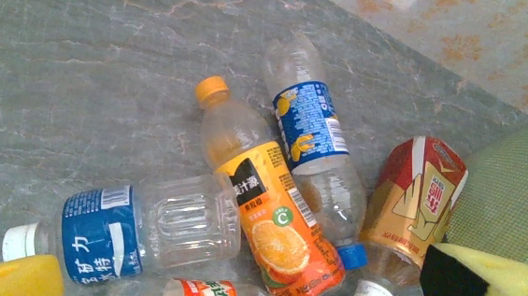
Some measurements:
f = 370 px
- Would a rule saying the gripper must be to the right of the blue-capped bottle seen at column 324, row 173, in the camera's view, be satisfied?
Options: no | yes
- no
- With scissors working up from the picture's bottom, which of the orange-juice bottle seen at column 301, row 266 or the blue-capped bottle seen at column 324, row 173 do they reach first?
Options: the blue-capped bottle | the orange-juice bottle
- the orange-juice bottle
